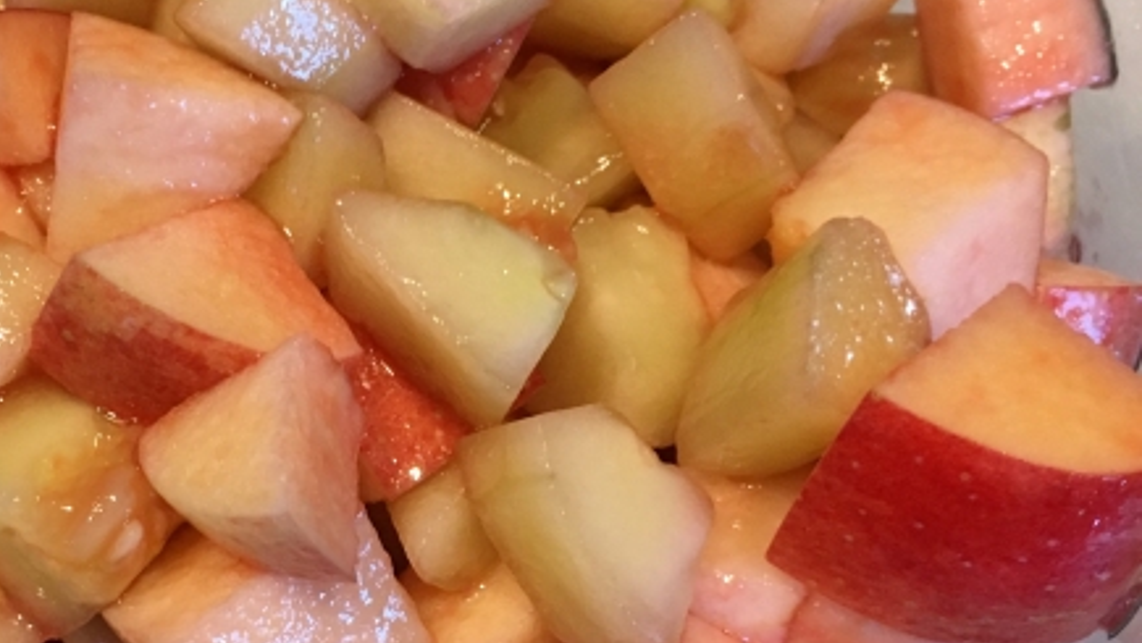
Quick one: depth of the apple cube with red skin at [179, 311] in inches? Answer: 7.9 inches.
